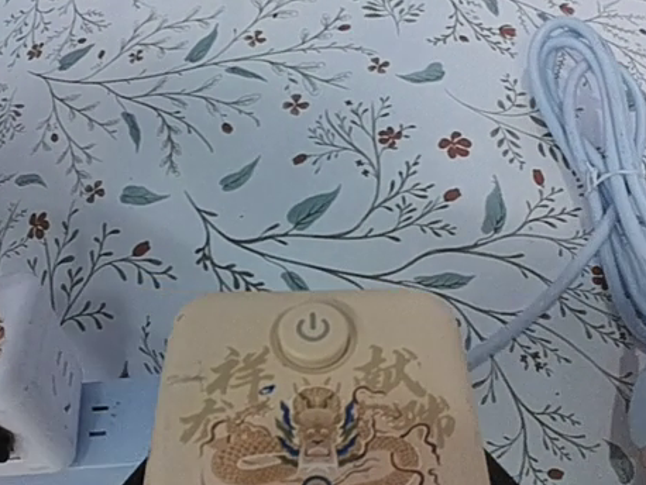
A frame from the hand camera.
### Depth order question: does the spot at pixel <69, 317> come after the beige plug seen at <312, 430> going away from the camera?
Yes.

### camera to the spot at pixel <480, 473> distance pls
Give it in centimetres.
I'd estimate 6.8 centimetres.

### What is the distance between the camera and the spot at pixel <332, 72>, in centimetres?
Somewhere near 27.5 centimetres.

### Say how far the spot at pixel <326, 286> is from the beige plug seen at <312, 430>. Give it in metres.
Around 0.162 metres.

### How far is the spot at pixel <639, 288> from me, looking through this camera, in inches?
7.5 inches from the camera.

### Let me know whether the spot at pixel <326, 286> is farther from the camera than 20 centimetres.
Yes.

